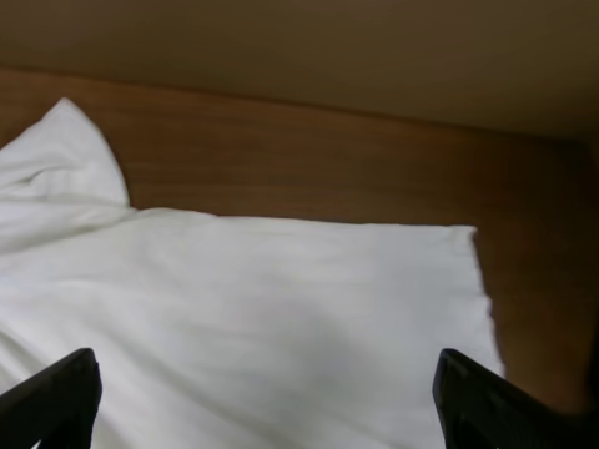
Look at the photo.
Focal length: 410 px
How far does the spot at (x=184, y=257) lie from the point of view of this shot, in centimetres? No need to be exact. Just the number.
32
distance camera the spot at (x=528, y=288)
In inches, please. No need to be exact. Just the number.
22
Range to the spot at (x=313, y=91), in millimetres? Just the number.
428
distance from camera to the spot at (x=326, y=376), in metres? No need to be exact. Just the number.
0.36
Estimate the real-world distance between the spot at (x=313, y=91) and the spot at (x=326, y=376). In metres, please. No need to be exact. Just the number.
0.28
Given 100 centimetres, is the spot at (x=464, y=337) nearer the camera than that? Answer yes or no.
Yes
